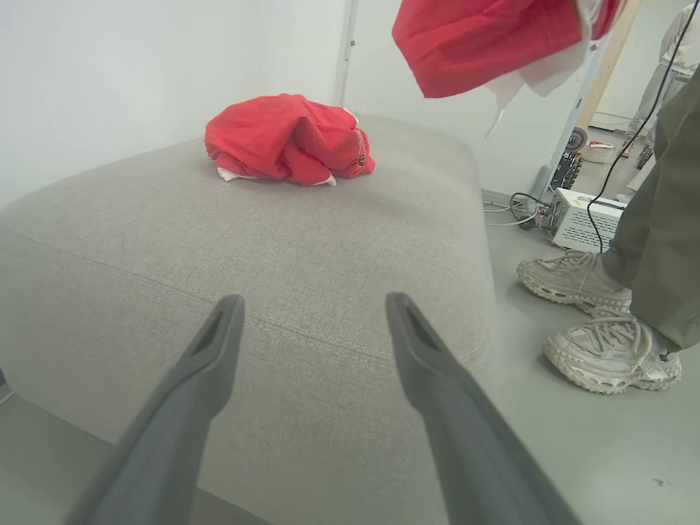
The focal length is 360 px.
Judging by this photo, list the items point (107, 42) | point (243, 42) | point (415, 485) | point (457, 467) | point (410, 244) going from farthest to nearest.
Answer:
1. point (243, 42)
2. point (107, 42)
3. point (410, 244)
4. point (415, 485)
5. point (457, 467)

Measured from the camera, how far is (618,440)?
0.613m

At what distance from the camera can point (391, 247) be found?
0.353m

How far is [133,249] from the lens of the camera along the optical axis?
1.012 ft

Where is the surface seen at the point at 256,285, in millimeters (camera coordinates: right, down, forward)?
(-77, 19, 292)

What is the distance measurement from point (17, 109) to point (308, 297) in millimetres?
527

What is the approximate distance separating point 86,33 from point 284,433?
653 millimetres

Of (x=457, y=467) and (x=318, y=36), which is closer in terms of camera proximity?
(x=457, y=467)

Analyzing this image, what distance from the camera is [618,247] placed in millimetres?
838

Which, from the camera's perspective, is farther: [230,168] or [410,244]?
[230,168]

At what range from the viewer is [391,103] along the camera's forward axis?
154.7 centimetres

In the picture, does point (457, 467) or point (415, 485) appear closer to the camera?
point (457, 467)

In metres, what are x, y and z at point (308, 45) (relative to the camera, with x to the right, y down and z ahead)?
(-0.140, -0.736, 1.213)

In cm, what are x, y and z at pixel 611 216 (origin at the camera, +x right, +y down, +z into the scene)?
(85.6, -15.2, 121.1)

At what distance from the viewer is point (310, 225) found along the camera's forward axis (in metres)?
0.360

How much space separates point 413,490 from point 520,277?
2.991 ft

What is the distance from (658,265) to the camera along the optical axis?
61.0cm

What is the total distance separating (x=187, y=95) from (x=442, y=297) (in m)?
0.752

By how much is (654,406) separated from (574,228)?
717 mm

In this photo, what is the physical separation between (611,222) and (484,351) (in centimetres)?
120.7

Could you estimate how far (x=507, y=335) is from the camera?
82.6 centimetres

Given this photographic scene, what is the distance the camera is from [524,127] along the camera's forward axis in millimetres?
1372

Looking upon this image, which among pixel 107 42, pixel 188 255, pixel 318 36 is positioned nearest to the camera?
pixel 188 255
